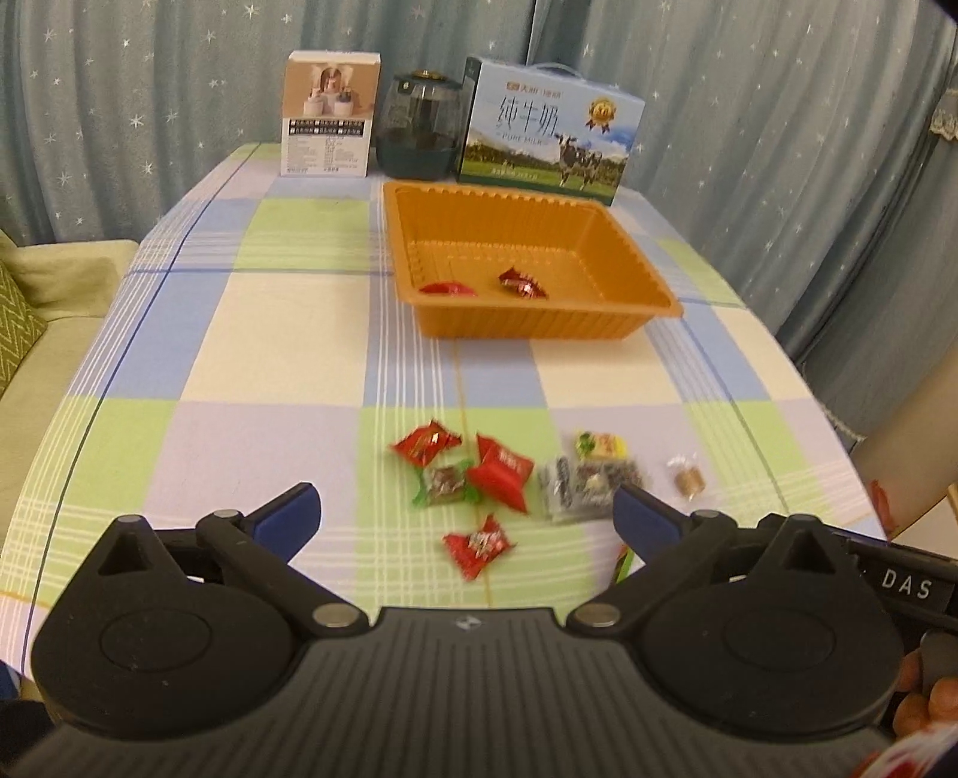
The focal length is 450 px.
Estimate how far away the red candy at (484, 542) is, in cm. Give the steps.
Real span ≈ 3.4 cm
Opposite edges: (454, 560), (503, 531)
Span in the image = √((503 - 454)² + (560 - 531)²) = 57 px
Depth = focal length × real span / span in the image = 450 × 3.4 / 57 = 26.8 cm
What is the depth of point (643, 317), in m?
0.403
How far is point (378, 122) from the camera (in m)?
0.576
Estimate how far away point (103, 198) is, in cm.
72.4
